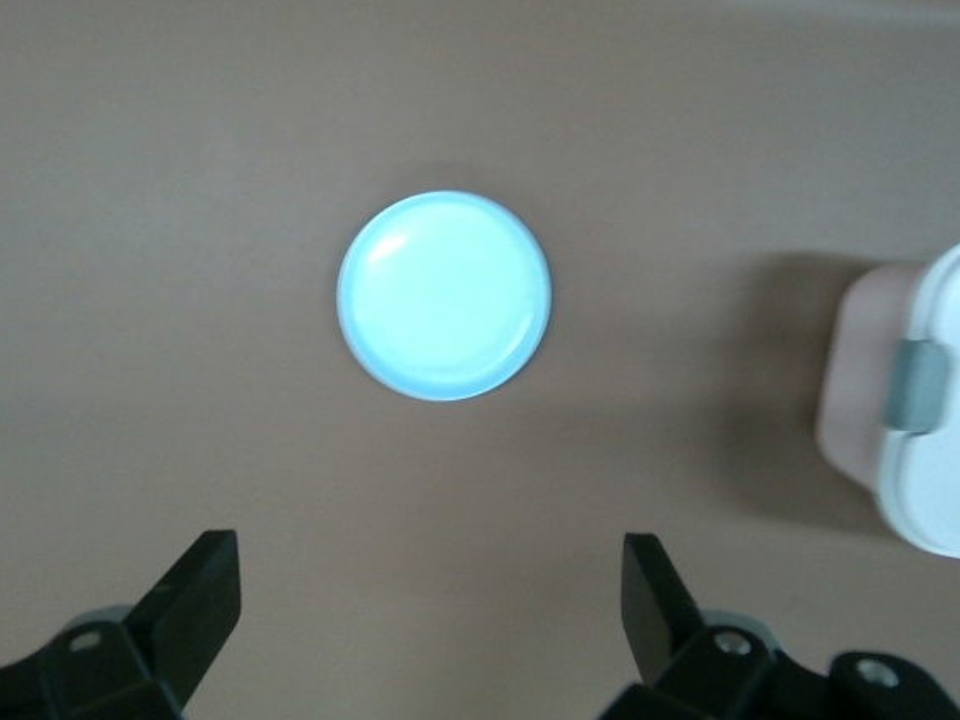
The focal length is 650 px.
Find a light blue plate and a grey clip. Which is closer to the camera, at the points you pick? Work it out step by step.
Light blue plate: pixel (444, 295), depth ≈ 59.3 cm
Grey clip: pixel (923, 387), depth ≈ 45.0 cm
Depths: 45.0 < 59.3
Closer: grey clip
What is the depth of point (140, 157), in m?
0.584
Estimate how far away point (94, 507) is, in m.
0.609
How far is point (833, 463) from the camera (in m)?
0.612
